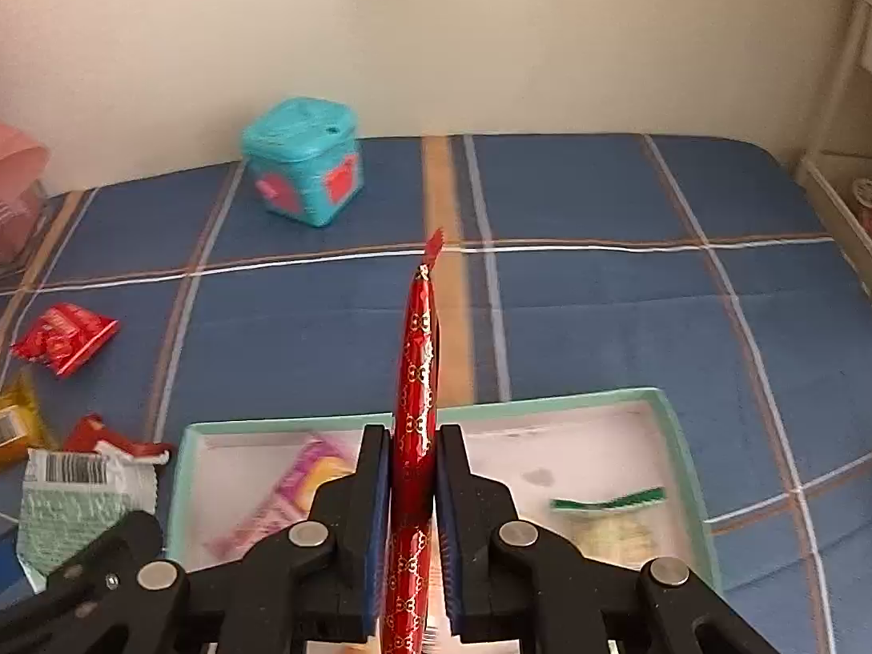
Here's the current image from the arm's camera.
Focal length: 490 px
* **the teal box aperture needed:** 9.8 centimetres
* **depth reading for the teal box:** 36.9 centimetres
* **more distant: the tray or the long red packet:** the tray
